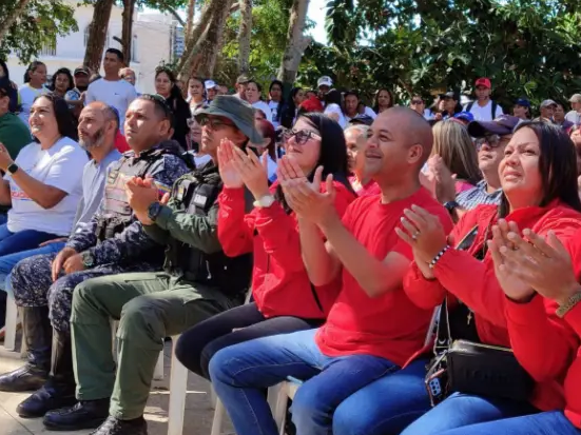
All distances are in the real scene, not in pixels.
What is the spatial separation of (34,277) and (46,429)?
1.03 m

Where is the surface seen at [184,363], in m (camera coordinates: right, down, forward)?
(-0.49, 0.68, 3.94)

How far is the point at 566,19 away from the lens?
804 inches

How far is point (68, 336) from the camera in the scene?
453cm

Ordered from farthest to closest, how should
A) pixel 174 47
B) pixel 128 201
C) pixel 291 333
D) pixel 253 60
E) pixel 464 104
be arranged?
1. pixel 174 47
2. pixel 253 60
3. pixel 464 104
4. pixel 128 201
5. pixel 291 333

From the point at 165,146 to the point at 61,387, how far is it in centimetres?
143

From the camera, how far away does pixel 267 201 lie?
3613mm

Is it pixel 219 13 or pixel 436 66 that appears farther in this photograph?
pixel 436 66

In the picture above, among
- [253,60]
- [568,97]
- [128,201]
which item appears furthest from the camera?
[253,60]

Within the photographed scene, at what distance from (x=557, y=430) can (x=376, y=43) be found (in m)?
18.2

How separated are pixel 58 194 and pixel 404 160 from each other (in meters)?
2.84

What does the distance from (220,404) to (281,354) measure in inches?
25.4

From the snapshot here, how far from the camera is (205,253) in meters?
4.33

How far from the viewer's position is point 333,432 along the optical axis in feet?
9.66

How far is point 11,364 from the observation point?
5.31m

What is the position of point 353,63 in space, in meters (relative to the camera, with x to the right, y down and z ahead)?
(1.47, -3.57, 19.53)

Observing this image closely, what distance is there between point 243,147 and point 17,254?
72.6 inches

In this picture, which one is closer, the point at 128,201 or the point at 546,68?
the point at 128,201

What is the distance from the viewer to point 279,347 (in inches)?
137

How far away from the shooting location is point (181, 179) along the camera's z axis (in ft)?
14.9

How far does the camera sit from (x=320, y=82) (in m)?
15.5

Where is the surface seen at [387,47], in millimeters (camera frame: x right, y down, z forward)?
(2252, -3941, 19502)

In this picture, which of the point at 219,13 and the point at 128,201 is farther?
the point at 219,13
